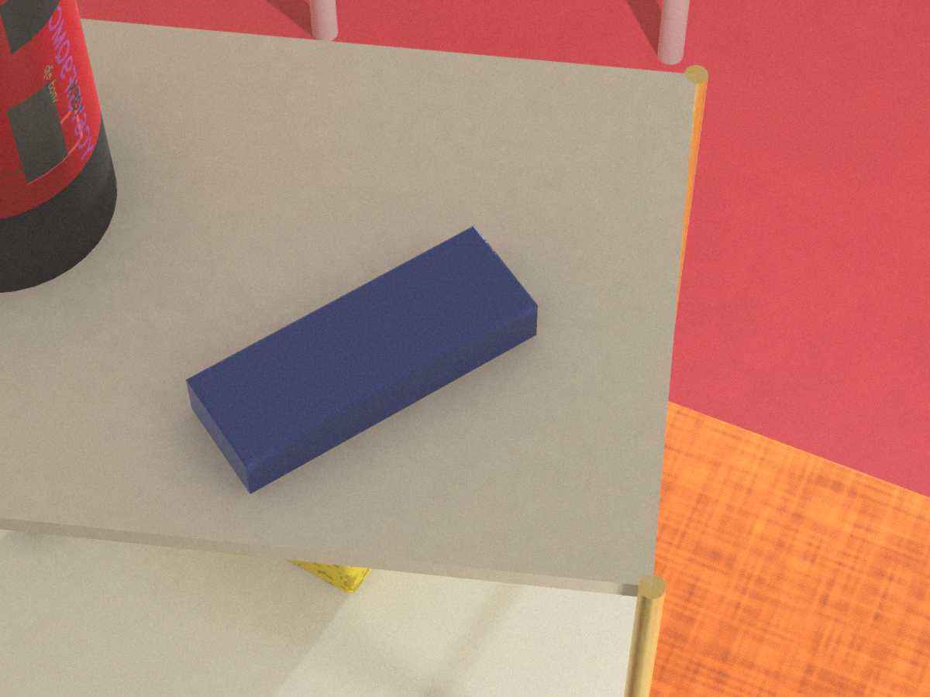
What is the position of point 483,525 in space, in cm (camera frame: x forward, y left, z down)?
(70.6, -0.6, 5.4)

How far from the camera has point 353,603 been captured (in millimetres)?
900

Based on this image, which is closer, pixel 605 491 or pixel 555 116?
pixel 605 491

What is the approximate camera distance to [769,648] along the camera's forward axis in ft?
4.300

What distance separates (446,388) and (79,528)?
122 mm

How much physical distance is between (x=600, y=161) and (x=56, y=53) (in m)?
0.194

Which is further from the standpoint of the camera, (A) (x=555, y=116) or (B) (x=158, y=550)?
(B) (x=158, y=550)

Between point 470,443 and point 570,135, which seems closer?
point 470,443

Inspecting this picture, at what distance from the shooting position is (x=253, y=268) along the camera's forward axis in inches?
29.77

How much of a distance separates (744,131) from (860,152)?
4.92 inches

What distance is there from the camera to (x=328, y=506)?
709mm

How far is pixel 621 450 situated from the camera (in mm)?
719

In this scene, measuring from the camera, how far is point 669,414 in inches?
54.83

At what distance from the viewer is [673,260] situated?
75.7cm

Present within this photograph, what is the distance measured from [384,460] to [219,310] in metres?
0.078

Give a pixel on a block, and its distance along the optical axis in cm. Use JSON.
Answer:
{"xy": [362, 358], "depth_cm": 71.5}

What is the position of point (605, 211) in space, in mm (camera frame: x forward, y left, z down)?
(768, -47, -46)

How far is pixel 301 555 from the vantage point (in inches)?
27.76
